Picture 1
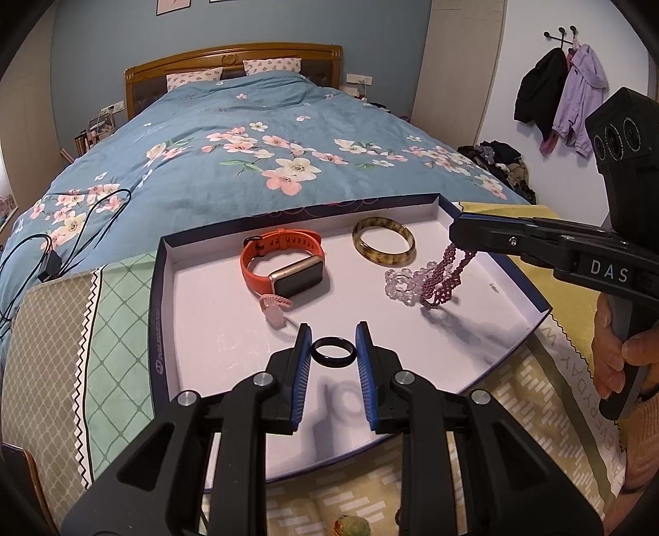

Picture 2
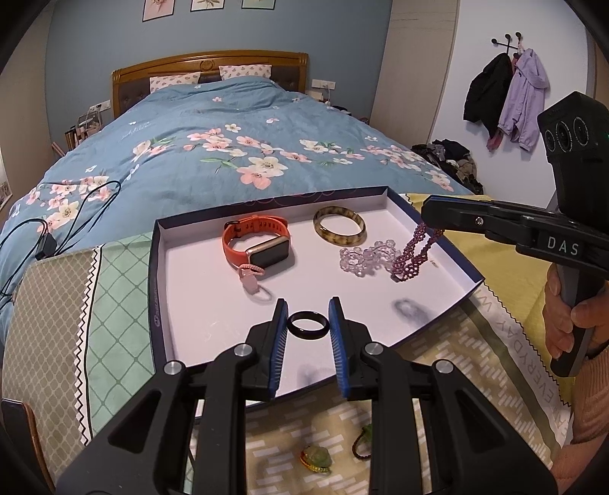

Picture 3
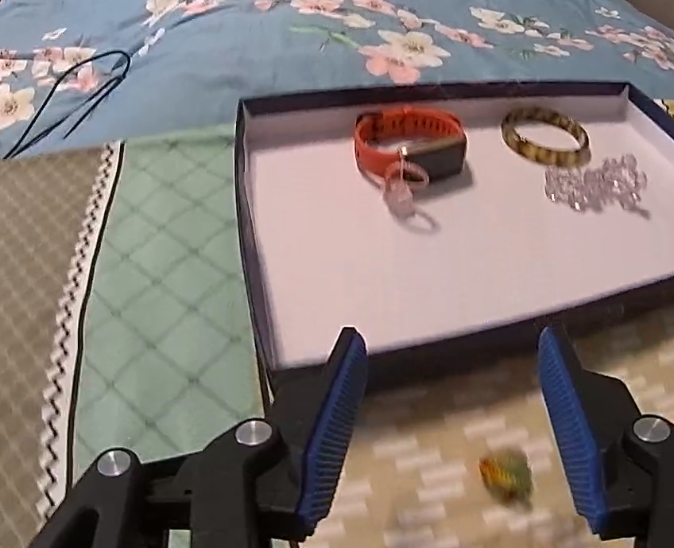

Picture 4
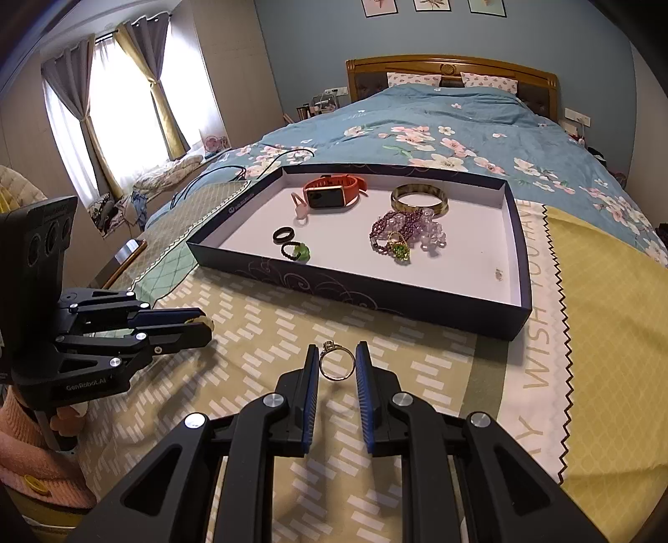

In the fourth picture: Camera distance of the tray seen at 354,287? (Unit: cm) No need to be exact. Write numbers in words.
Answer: sixteen centimetres
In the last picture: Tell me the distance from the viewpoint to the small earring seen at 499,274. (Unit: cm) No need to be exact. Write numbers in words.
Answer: seventeen centimetres
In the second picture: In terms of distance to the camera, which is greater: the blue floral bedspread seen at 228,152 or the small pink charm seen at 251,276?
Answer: the blue floral bedspread
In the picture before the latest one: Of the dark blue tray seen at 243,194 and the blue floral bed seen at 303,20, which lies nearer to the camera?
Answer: the dark blue tray
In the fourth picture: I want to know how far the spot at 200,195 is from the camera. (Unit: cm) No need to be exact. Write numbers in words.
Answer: forty-three centimetres
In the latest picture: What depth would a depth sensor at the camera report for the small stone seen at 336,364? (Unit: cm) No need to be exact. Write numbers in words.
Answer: fifteen centimetres
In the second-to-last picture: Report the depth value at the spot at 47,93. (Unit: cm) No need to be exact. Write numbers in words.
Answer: sixty centimetres
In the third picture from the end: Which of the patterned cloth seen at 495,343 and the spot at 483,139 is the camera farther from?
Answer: the spot at 483,139
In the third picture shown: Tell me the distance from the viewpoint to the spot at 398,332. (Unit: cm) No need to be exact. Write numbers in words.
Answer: twenty-one centimetres
